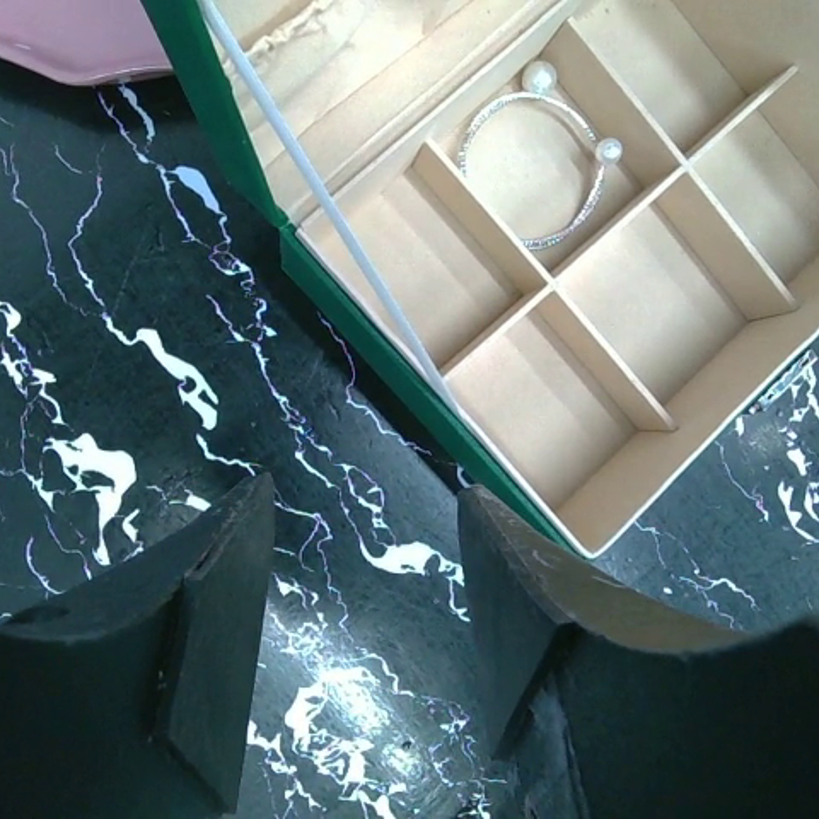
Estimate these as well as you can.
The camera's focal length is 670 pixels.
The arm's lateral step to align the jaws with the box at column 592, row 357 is ninety-six millimetres to the right.
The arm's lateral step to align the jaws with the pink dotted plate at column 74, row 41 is one hundred twenty-seven millimetres to the left.
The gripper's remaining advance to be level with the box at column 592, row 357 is one hundred twenty-eight millimetres.
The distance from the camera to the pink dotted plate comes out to two hundred seventy-six millimetres.
